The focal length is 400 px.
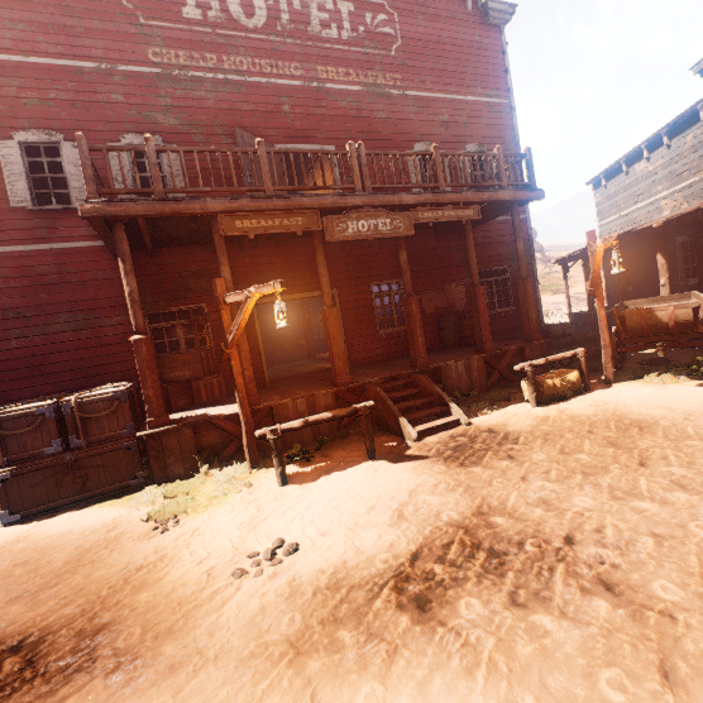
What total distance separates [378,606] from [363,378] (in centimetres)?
607

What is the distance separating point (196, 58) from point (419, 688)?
42.4 ft

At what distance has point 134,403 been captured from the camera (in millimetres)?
8084

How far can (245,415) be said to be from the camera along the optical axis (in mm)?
7102

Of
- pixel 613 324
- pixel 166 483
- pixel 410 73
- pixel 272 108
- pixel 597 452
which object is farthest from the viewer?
pixel 613 324

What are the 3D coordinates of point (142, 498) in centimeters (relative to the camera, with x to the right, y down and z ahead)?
(-332, 235, 656)

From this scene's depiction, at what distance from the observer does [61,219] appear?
9200 mm

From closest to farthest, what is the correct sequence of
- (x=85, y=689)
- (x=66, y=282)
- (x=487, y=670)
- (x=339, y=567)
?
(x=487, y=670), (x=85, y=689), (x=339, y=567), (x=66, y=282)

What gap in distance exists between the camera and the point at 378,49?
478 inches

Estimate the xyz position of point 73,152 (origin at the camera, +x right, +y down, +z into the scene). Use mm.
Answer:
(-6172, -4439, 9231)

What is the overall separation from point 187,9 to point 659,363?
14.7 meters

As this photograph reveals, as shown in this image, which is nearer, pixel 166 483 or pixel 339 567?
pixel 339 567

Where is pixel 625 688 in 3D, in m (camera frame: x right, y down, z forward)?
(1.52, 1.87, 2.20)

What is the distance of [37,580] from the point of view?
4.66 metres

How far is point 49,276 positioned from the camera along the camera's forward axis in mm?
9120

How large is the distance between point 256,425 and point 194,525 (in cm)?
276

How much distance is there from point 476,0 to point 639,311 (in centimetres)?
1222

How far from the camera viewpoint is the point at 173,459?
7.42 metres

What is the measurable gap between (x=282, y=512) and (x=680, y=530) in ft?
13.8

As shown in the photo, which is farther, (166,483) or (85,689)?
(166,483)

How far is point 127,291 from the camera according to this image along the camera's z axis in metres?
7.27

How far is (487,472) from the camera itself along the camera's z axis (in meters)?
5.38

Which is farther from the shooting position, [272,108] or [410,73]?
[410,73]
